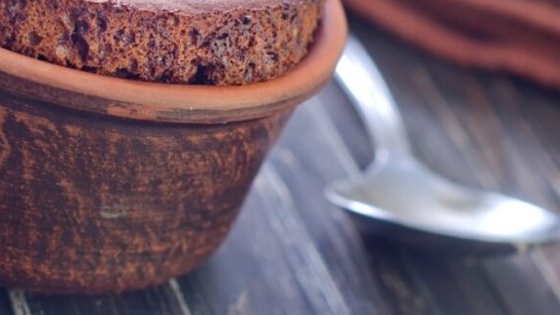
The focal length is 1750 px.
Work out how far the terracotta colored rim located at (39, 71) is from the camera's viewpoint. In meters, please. 0.255 m
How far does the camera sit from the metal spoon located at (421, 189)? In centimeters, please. 34.5 cm
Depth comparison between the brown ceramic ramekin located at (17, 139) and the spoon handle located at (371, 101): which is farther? the spoon handle
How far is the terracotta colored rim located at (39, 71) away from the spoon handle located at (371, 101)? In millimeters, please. 126 mm
